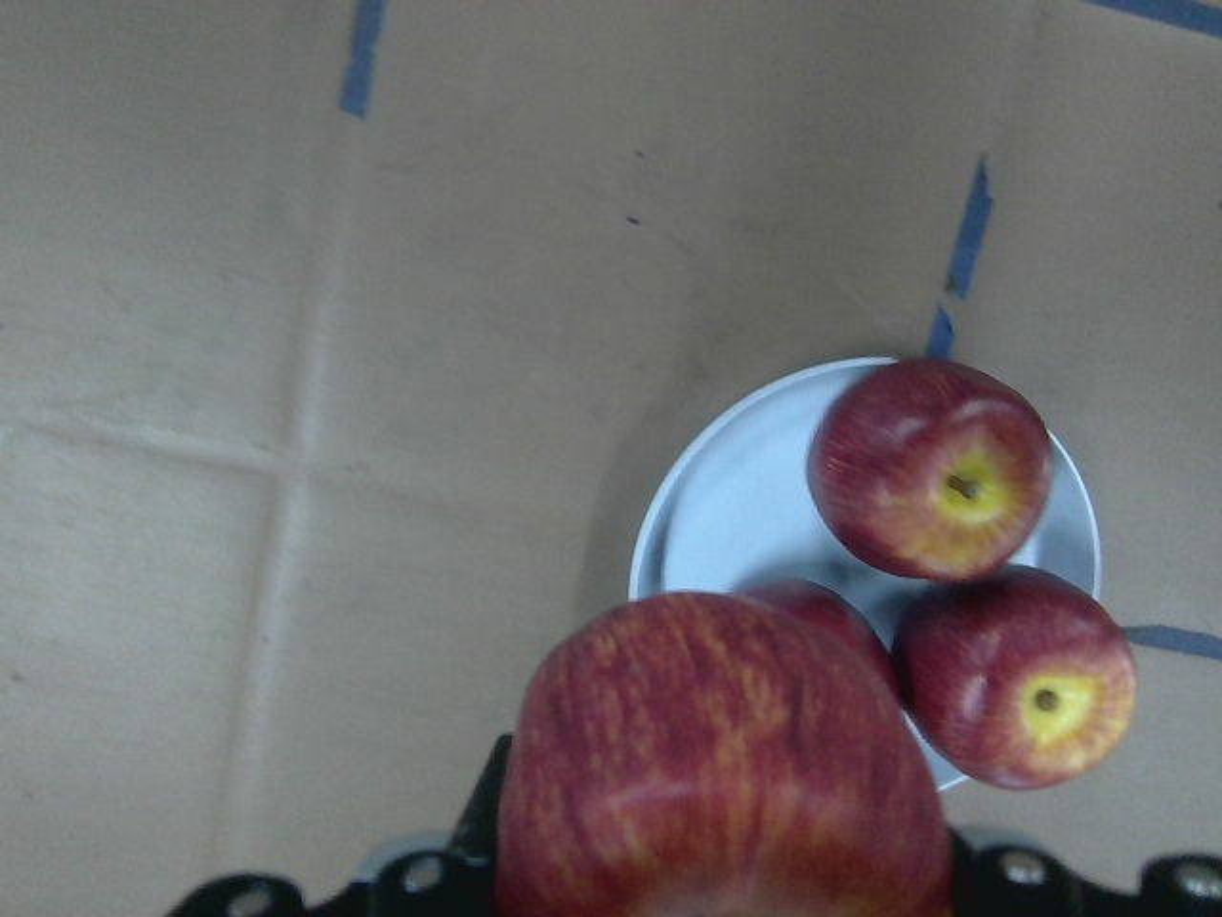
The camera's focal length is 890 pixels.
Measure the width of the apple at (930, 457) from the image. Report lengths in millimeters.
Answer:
About 74 millimeters
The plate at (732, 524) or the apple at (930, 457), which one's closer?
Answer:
The apple
